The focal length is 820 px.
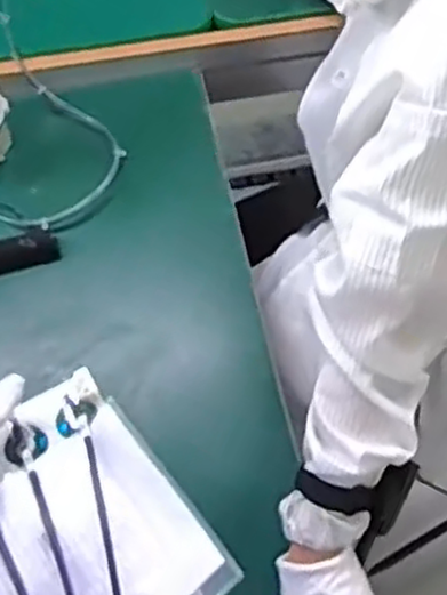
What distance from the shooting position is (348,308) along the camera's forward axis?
62.0cm

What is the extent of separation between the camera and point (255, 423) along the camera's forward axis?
826mm

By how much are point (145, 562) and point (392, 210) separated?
0.305 metres

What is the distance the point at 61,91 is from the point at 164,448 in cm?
45.3

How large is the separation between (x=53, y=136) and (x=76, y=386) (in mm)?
402

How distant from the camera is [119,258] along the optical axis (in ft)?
2.985

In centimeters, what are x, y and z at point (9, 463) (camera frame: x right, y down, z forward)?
(-16.1, 12.5, 64.0)

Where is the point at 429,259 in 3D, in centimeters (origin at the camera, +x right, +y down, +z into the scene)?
(15.2, -2.8, 59.2)

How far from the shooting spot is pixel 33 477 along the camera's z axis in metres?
0.627

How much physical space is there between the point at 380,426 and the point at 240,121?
0.898 m

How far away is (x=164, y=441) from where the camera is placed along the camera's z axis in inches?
31.35

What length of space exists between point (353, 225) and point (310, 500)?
0.825 feet

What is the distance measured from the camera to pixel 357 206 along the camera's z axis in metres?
0.596

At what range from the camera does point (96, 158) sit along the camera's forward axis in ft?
3.116

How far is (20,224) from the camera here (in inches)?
35.75

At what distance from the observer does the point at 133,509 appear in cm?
61.1

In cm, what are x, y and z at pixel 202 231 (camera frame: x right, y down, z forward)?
(-2.3, -7.6, 92.7)
